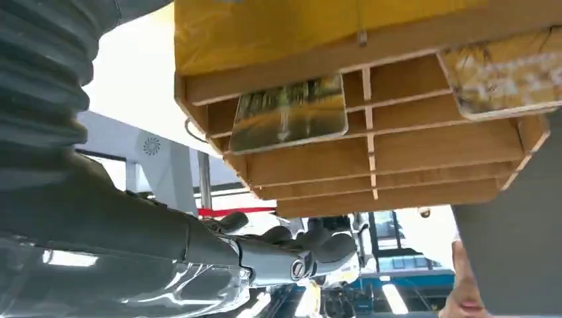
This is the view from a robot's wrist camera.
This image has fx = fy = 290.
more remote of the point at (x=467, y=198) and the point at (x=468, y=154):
the point at (x=467, y=198)
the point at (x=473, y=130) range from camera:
202 mm
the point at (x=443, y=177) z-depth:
217 mm
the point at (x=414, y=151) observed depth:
206 mm
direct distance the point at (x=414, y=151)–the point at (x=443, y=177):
36 mm
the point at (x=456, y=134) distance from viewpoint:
203 mm
